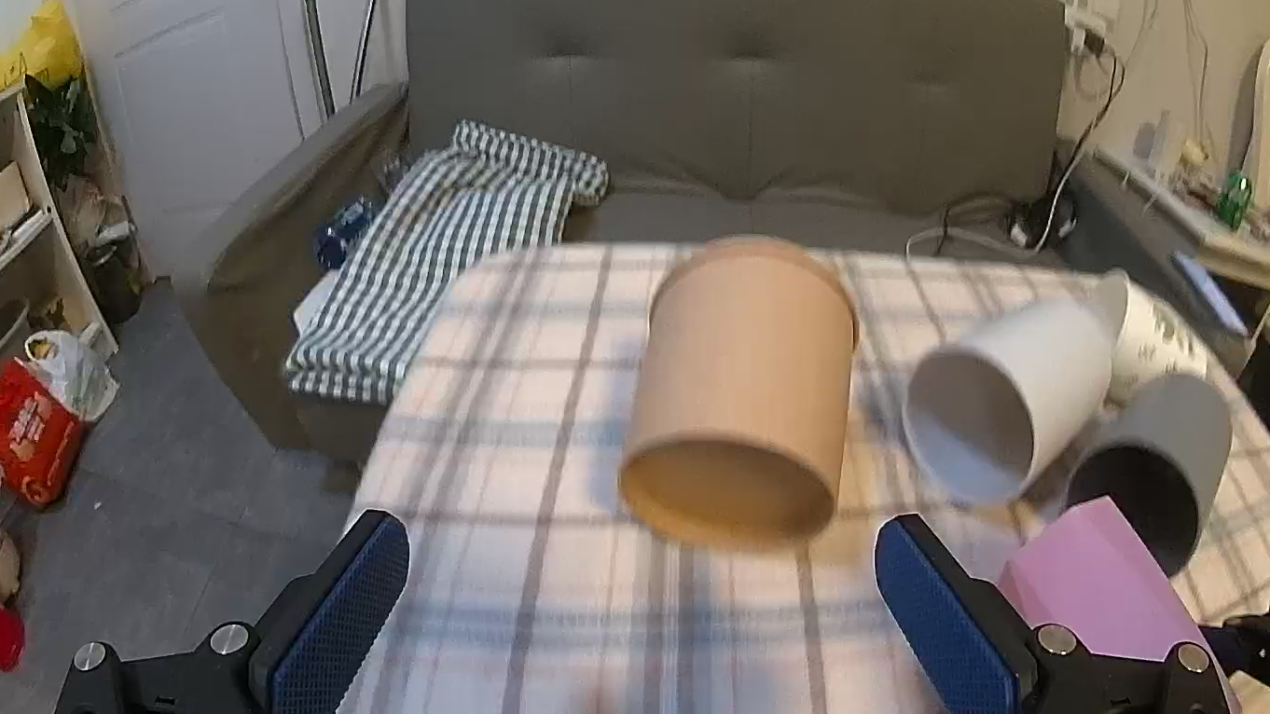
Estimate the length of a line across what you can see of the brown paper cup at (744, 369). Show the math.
True size ≈ 11.8 cm
Opposite edges: (719, 548), (763, 237)
Size in the image = sqrt((763 - 719)^2 + (548 - 237)^2) = 314 px
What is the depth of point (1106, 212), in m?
0.680
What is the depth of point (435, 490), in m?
0.224
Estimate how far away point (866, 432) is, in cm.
25.1
